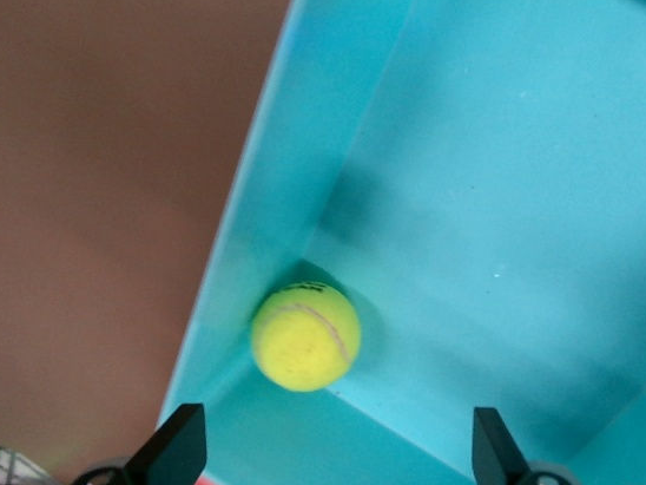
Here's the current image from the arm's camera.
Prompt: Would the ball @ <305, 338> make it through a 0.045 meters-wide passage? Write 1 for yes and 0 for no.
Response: 0

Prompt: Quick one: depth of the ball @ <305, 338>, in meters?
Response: around 0.262 meters

